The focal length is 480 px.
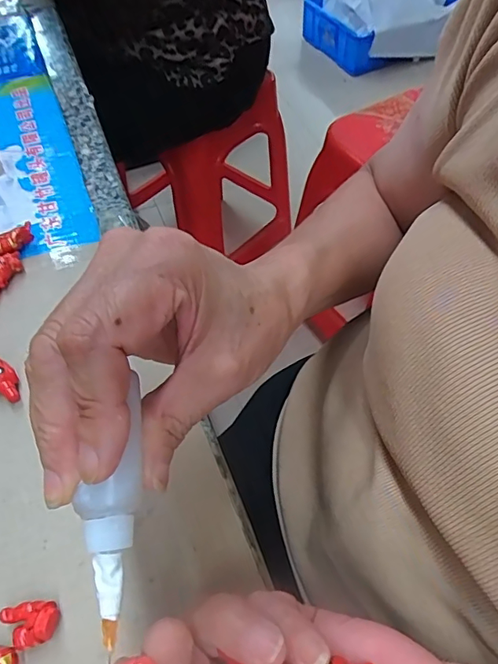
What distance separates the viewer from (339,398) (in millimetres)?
309

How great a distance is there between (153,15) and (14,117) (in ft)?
1.307

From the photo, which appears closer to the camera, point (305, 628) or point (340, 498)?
point (305, 628)

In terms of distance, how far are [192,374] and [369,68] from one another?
7.081 feet

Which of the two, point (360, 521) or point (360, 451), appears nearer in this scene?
point (360, 521)

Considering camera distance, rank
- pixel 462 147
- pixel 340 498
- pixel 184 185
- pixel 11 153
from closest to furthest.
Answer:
pixel 462 147 → pixel 340 498 → pixel 11 153 → pixel 184 185

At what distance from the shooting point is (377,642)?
0.168 metres

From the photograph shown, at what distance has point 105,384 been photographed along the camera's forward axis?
0.479 ft

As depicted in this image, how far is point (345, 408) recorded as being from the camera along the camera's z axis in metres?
0.303

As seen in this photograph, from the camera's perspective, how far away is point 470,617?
0.213m

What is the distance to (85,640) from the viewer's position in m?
0.207

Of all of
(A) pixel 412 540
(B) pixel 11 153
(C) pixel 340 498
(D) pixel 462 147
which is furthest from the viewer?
(B) pixel 11 153

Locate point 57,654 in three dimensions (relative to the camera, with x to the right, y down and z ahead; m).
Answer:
(-0.086, 0.145, 0.204)

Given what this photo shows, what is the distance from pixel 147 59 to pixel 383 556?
0.819 m

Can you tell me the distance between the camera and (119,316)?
5.80 inches

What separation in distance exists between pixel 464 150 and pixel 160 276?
0.477 feet

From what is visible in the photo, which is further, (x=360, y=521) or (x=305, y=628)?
(x=360, y=521)

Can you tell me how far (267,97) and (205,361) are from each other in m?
0.983

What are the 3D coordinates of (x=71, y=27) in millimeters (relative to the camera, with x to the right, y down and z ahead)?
(-246, -418, 717)

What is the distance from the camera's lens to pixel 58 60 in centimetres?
54.5

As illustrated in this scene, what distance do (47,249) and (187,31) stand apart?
575 mm

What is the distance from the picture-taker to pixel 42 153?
0.430m

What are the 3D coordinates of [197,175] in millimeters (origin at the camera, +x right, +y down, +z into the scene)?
(-102, -310, 1006)
